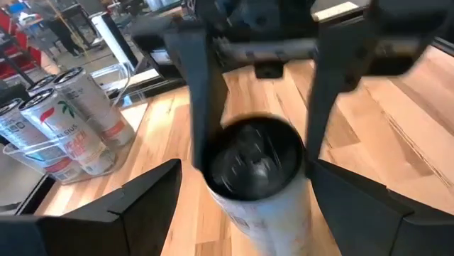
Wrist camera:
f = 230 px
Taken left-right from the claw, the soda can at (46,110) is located 28.1 centimetres to the left.
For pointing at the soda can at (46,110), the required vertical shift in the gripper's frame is down.
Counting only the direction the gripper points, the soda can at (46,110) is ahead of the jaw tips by 22.9 centimetres.
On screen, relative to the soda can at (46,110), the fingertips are lower.
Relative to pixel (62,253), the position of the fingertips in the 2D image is higher.
